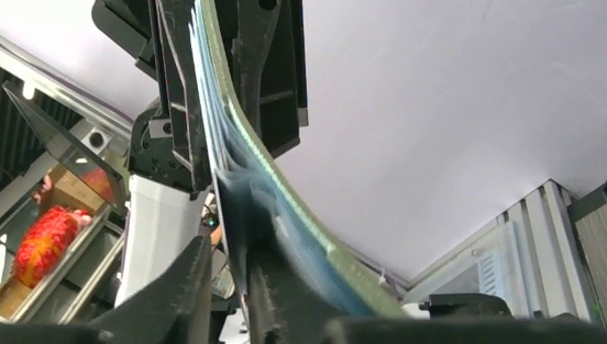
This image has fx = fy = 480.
distance from camera to the spot at (421, 78) (m) ... 0.623
distance from camera to the spot at (23, 164) (m) ... 4.133
distance from camera to the spot at (485, 34) (m) ... 0.577
